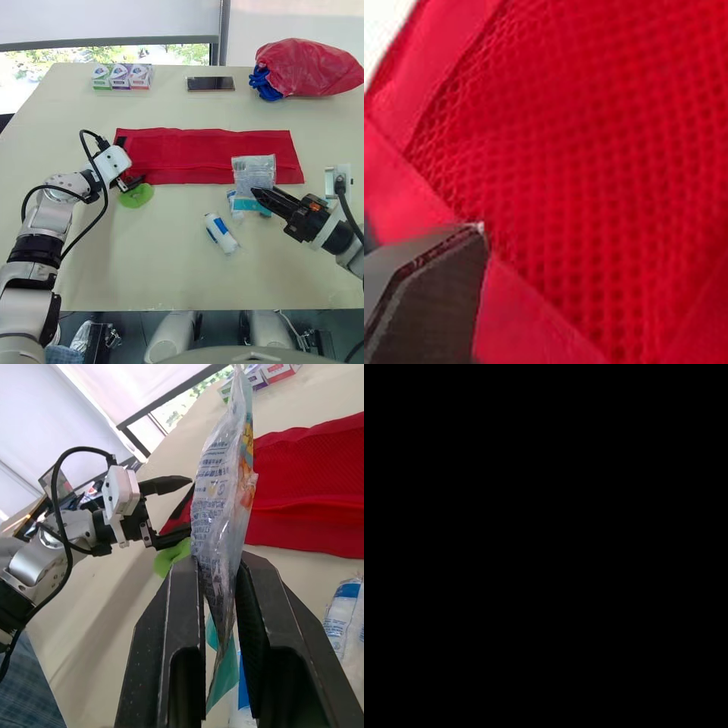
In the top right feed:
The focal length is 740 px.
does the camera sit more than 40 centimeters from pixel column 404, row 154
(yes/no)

No

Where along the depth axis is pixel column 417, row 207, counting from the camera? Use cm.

I'd say 16.1 centimeters.

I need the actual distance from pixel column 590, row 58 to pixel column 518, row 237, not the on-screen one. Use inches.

The distance is about 1.5 inches.

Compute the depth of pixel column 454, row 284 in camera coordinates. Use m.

About 0.097 meters from the camera.

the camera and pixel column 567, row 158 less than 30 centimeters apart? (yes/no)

Yes

